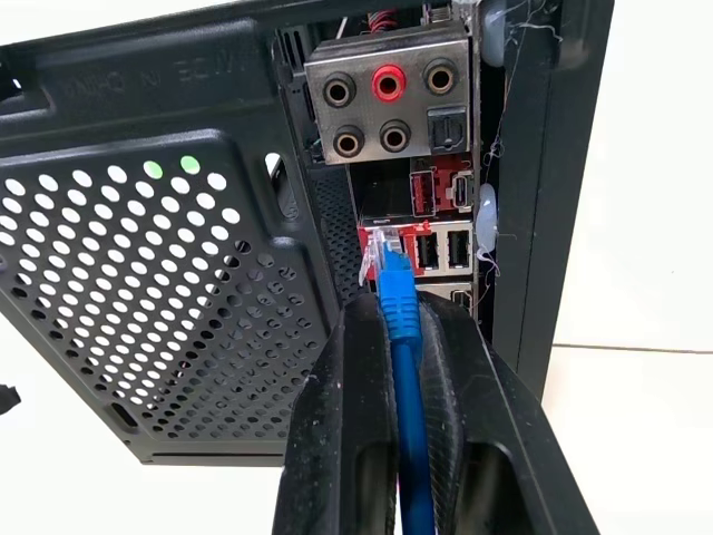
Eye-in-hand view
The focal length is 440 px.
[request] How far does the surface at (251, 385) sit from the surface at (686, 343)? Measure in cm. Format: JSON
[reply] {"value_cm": 22.3}
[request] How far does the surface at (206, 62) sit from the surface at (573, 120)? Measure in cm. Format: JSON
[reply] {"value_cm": 8.7}
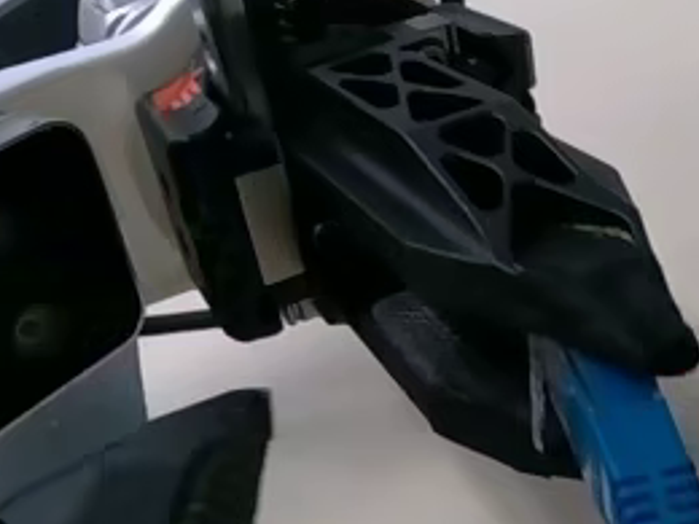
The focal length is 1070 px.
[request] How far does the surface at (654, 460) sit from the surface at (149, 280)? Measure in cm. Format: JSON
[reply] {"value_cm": 12.5}
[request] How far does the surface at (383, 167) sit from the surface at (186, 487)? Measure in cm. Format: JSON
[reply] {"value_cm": 7.9}
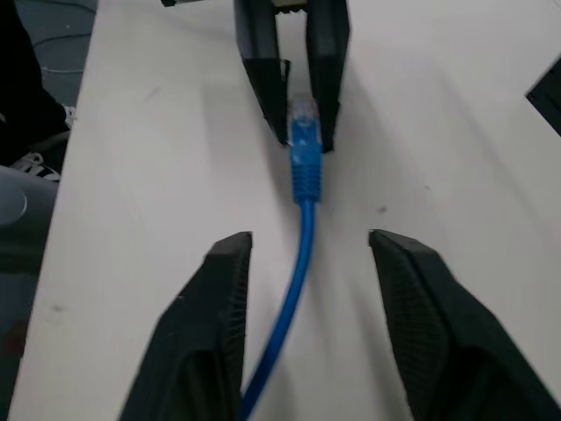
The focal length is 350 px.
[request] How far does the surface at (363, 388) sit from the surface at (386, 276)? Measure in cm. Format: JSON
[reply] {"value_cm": 7.4}
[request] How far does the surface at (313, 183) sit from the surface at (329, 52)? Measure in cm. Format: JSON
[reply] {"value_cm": 5.0}
